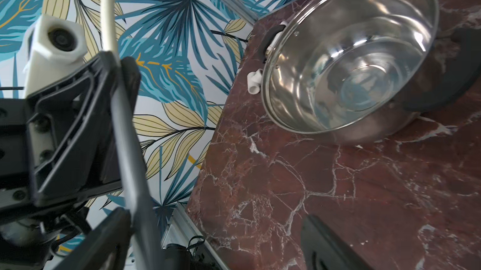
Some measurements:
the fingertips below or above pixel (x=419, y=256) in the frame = above
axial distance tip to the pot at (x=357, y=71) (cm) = 32.3
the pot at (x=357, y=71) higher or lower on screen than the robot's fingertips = higher
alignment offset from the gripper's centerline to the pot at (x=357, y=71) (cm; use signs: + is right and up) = 26.5, -3.6
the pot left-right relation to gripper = right
